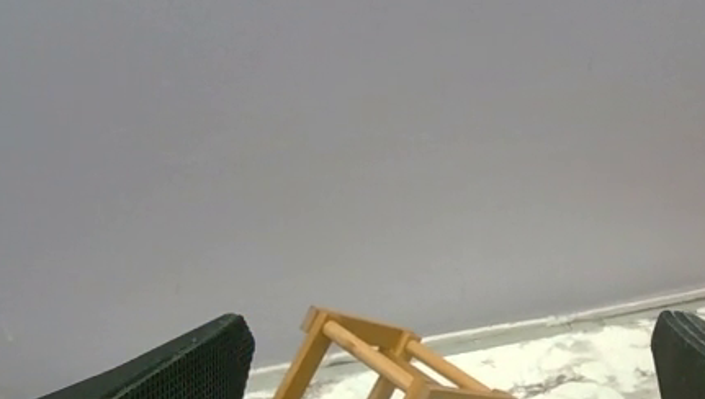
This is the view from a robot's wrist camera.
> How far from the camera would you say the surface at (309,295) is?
80.2cm
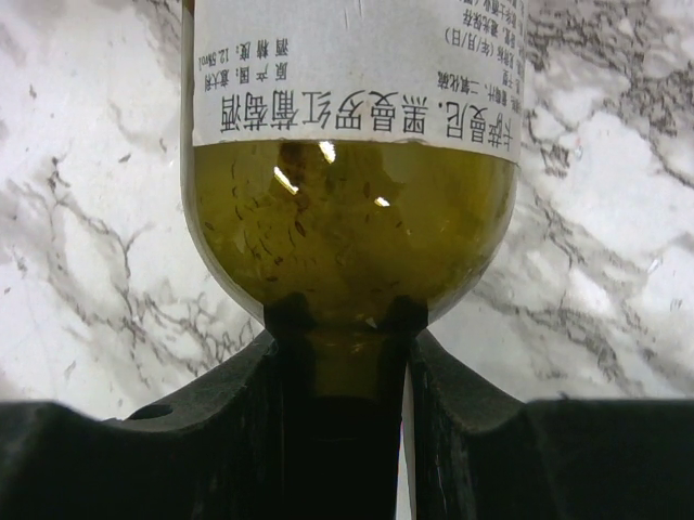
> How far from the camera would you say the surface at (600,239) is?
17.8cm
